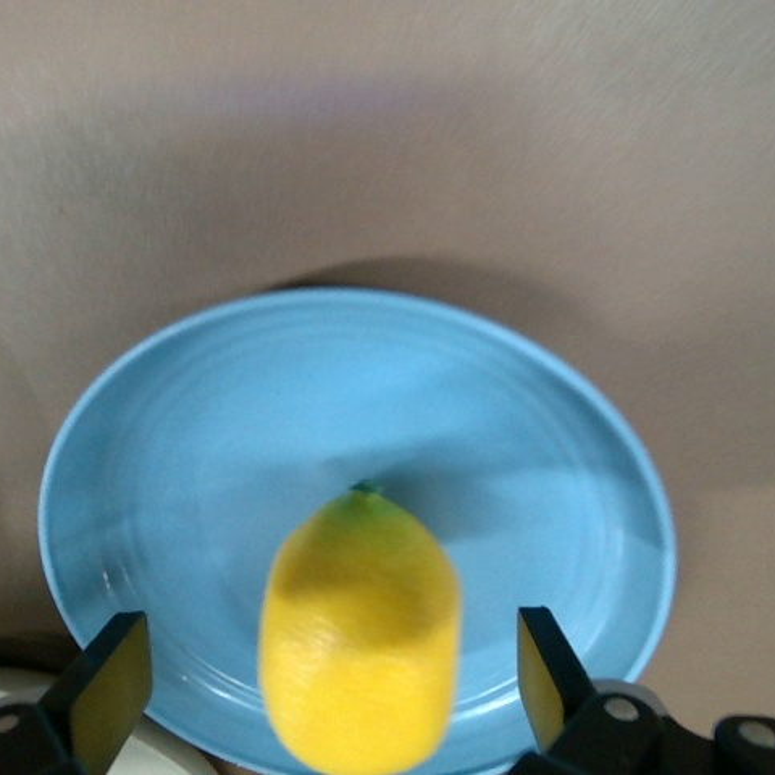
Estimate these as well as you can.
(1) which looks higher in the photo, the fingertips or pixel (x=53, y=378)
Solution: pixel (x=53, y=378)
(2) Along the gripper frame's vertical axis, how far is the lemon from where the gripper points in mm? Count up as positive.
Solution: +4
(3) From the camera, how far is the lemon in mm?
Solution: 165
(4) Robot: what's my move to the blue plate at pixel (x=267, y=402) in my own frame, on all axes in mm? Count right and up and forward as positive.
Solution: [-23, +52, +38]
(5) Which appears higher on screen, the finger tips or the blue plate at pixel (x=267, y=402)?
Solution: the blue plate at pixel (x=267, y=402)
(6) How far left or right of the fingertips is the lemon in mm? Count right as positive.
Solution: +7
